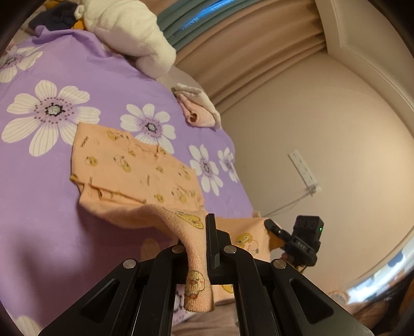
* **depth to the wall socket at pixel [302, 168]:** 113.8 cm.
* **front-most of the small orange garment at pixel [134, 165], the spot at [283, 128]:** The small orange garment at pixel [134, 165].
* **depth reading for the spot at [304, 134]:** 118.7 cm.
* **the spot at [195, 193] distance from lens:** 48.9 cm.
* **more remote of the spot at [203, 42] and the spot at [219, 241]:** The spot at [203, 42].
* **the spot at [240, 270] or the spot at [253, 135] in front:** The spot at [240, 270].
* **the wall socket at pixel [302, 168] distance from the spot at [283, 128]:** 42.8 cm.
